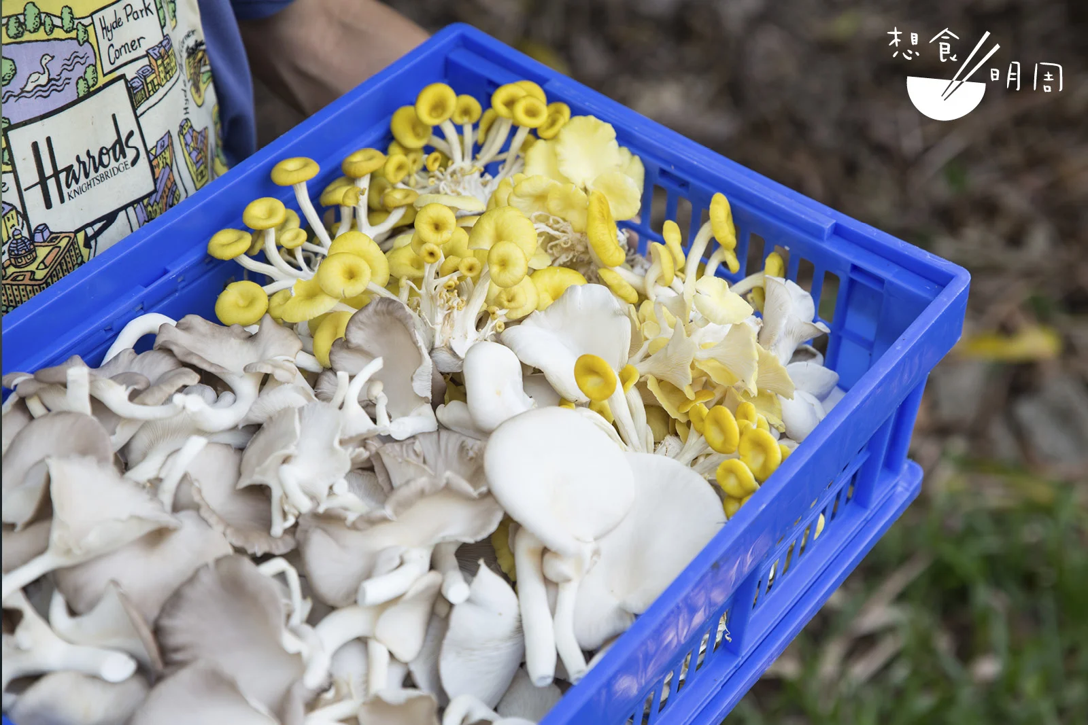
max dimension of the mushroom stem at (534, 608): 6 cm
range the mushroom stem at (534, 608) to the cluster of yellow mushrooms at (525, 268): 14 cm
sensor-to-mushroom stem at (534, 608) distance: 57 cm
